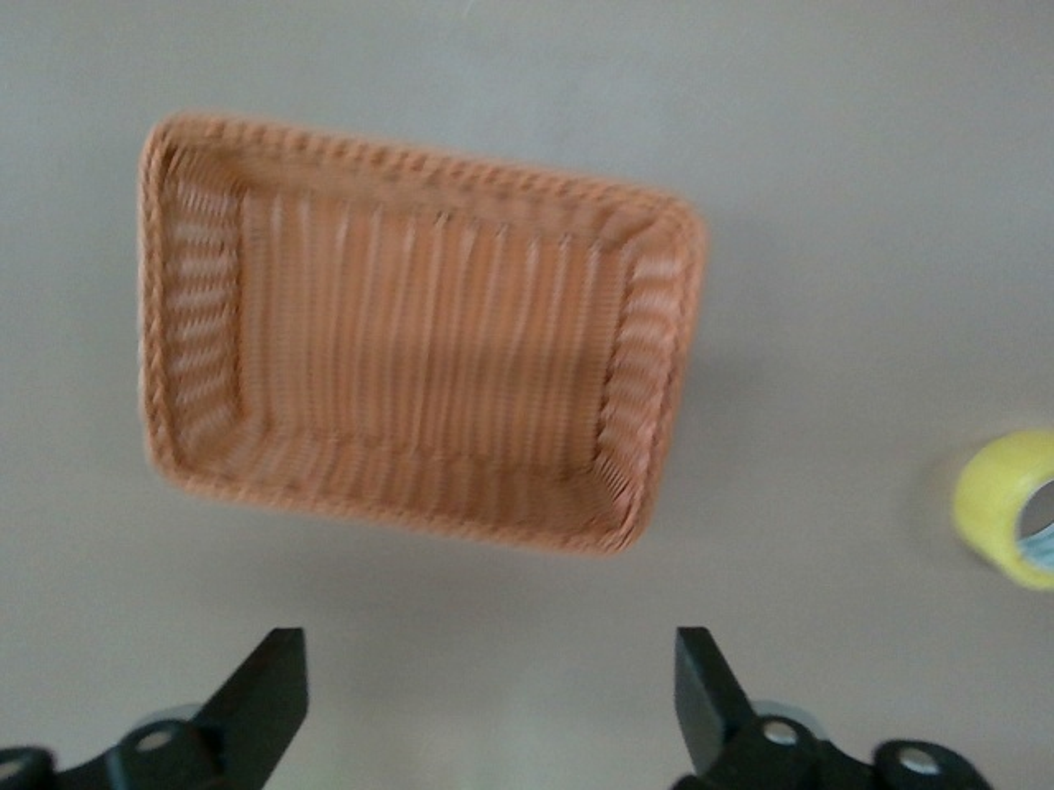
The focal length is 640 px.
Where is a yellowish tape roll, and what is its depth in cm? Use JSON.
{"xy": [1005, 492], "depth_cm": 45.4}
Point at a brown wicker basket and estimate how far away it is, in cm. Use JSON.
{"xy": [419, 338], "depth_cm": 46.1}
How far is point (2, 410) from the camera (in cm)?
48.1
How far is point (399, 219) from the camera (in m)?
0.438
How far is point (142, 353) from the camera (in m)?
0.405
